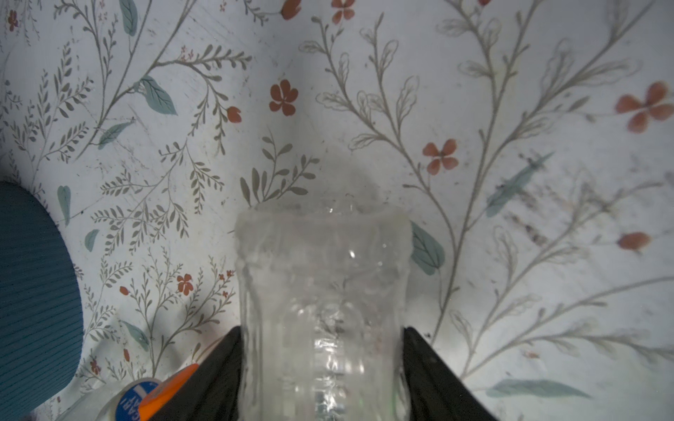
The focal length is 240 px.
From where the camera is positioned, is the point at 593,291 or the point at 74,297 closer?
the point at 593,291

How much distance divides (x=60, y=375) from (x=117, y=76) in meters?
0.235

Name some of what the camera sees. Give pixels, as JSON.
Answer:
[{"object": "clear bottle", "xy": [323, 273]}]

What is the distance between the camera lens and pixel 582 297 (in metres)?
0.088

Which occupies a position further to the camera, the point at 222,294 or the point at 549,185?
the point at 222,294

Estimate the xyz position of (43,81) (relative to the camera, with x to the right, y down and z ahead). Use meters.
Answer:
(-0.220, -0.091, 0.185)

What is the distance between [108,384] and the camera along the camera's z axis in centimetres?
18.4

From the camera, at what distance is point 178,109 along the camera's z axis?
14.4 cm

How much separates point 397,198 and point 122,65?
0.191m

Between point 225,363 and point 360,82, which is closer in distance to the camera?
point 225,363

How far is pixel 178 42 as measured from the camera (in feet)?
0.453

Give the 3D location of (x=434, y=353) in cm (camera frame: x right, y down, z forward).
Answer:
(3.5, 4.4, 7.5)

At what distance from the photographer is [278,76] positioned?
0.120m

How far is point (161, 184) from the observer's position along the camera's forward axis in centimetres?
15.4

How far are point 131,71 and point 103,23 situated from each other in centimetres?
3.9

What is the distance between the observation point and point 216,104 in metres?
0.134

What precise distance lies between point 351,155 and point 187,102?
105 millimetres

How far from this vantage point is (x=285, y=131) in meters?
0.122
